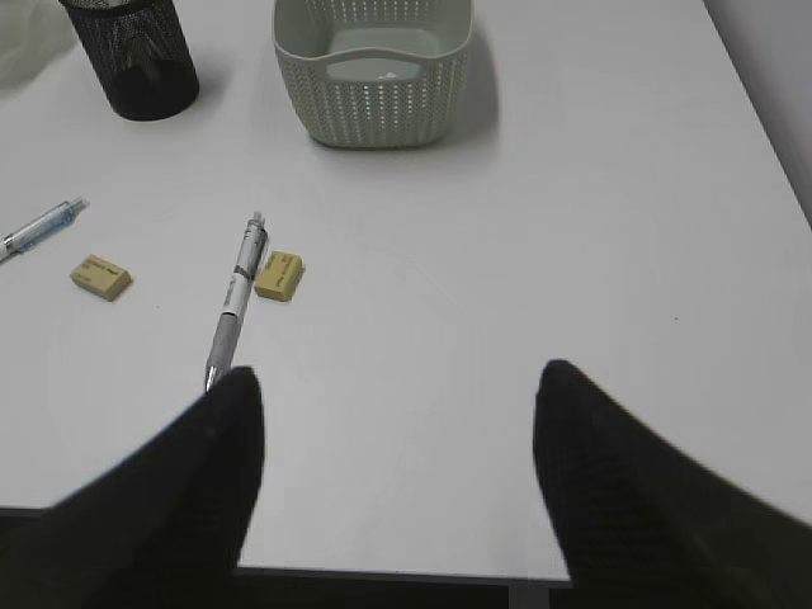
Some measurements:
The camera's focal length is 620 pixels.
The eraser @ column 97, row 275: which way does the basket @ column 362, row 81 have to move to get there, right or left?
Left.
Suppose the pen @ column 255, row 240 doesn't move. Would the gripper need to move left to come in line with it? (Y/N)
Y.
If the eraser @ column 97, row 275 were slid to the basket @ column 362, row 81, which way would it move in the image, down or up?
Up.
